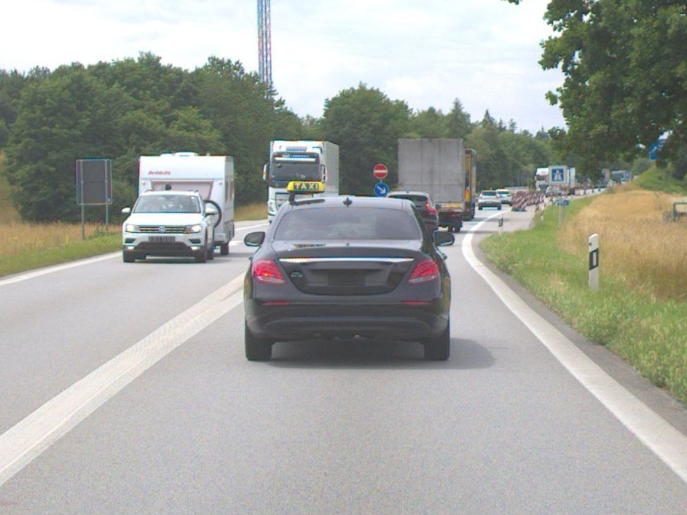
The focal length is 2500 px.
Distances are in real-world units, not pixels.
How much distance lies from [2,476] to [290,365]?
8.53m

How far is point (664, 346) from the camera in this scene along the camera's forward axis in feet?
73.0

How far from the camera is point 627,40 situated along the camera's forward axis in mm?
40193

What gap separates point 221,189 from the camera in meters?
57.6

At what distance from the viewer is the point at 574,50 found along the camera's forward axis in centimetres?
4412

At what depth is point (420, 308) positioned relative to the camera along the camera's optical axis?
20.2 metres

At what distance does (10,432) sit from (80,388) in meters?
3.42

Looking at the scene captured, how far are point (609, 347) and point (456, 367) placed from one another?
342 cm

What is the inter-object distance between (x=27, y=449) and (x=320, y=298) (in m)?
6.29

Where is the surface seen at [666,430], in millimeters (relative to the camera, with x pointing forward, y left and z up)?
(16101, -2083, -1105)

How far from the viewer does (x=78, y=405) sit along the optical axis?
17.7m

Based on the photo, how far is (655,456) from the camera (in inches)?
572

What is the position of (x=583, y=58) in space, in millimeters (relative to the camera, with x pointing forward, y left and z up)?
(44617, -4288, 3543)

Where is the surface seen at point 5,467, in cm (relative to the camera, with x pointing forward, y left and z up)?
(1373, 186, -114)

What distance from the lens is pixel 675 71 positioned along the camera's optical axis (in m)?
38.3

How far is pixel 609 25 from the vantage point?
1608 inches
